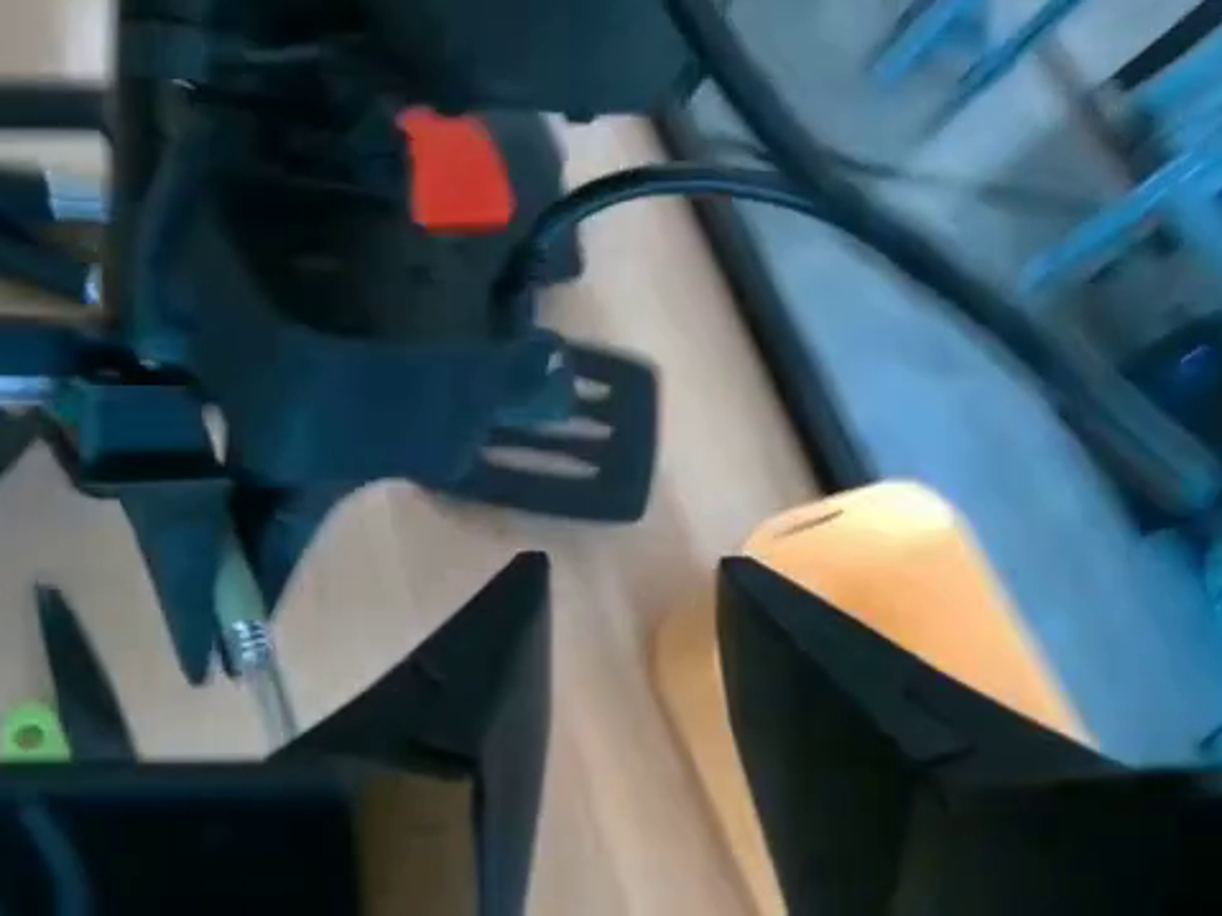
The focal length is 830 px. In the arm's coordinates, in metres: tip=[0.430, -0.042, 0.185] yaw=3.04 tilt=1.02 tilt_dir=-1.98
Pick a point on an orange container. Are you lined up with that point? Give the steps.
Orange container: pixel (904, 611)
Going straight down, the gripper lands at: (310, 830)
Error right in the image ≈ 0.264 m
Error up in the image ≈ 0.118 m
Image right, in the arm's axes = (cos(yaw), sin(yaw)) = (cos(3.04), sin(3.04)) = (-0.995, 0.101)
Image up, in the arm's axes = (-sin(yaw), cos(yaw)) = (-0.101, -0.995)
Move = error right * image right + error up * image up = 0.264 * (-0.995, 0.101) + 0.118 * (-0.101, -0.995) = (-0.275, -0.091) m
Goal = tip + move = (0.430, -0.042) + (-0.275, -0.091) = (0.155, -0.133) m
Length of the move = sqrt((-0.275)^2 + (-0.091)^2) = 0.290 m
Lined up (within 0.02 m)? 0.290 >= 0.02, so no
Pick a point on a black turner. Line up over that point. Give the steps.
Black turner: pixel (582, 435)
Going straight down, the gripper lands at: (310, 830)
Error right in the image ≈ 0.078 m
Error up in the image ≈ 0.155 m
Image right, in the arm's axes = (cos(yaw), sin(yaw)) = (cos(3.04), sin(3.04)) = (-0.995, 0.101)
Image up, in the arm's axes = (-sin(yaw), cos(yaw)) = (-0.101, -0.995)
Move = error right * image right + error up * image up = 0.078 * (-0.995, 0.101) + 0.155 * (-0.101, -0.995) = (-0.093, -0.146) m
Goal = tip + move = (0.430, -0.042) + (-0.093, -0.146) = (0.337, -0.188) m
Length of the move = sqrt((-0.093)^2 + (-0.146)^2) = 0.173 m
Lined up already (within 0.02 m)? 0.173 >= 0.02, so no
